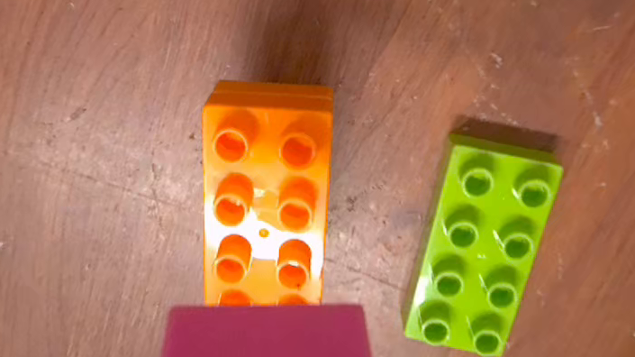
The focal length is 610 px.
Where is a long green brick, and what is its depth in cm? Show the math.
Position in the image: (499, 181)
Endpoints: (460, 348), (508, 146)
Span in pixels = sqrt((508 - 460)^2 + (348 - 146)^2) = 208 px
Actual span: about 6.4 cm
Distance from the camera = focal length * actual span / span in pixels = 610 * 6.4 / 208 = 18.8 cm
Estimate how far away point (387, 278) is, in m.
0.200
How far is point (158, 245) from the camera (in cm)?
20.6
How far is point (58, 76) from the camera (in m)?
0.193
